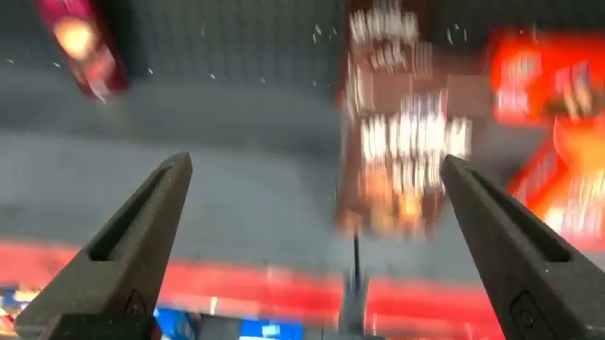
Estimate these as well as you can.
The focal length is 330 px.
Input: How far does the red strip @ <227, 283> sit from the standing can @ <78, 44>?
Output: 347 millimetres
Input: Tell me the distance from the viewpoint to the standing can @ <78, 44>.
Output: 392 millimetres
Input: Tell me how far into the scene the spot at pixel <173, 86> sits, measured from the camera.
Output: 468 millimetres
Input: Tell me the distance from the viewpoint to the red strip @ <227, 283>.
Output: 280 millimetres
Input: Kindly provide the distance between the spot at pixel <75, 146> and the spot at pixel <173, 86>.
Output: 154 millimetres
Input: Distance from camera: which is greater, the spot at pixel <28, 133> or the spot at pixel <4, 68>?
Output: the spot at pixel <4, 68>
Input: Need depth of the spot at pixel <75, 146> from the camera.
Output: 378 millimetres
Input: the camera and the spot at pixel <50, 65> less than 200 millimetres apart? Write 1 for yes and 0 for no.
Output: 0
